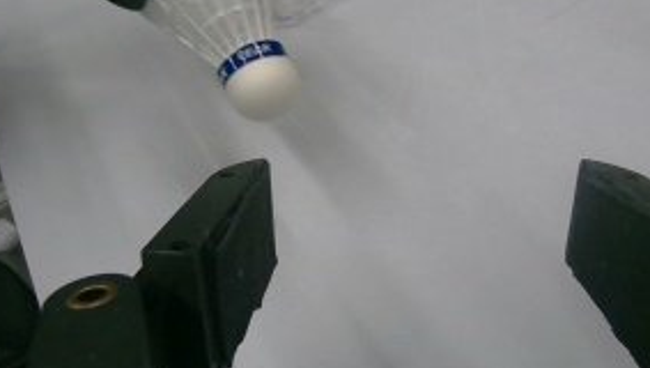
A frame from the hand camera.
Q1. What's the distance from my viewpoint to pixel (465, 169)?
A1. roughly 8.3 inches

Q2. which is nearer, pixel (184, 247) or pixel (51, 265)
A2. pixel (184, 247)

Q3. Pixel (428, 33) nearer to the lens than pixel (618, 254)? Return a boolean.
A3. false

Q4. Determine whether pixel (593, 313) is positioned farther from the camera than pixel (504, 221). Return a boolean.
A4. false

Q5. What's the straight distance from pixel (184, 247) over to pixel (593, 313)?
A5. roughly 5.7 inches

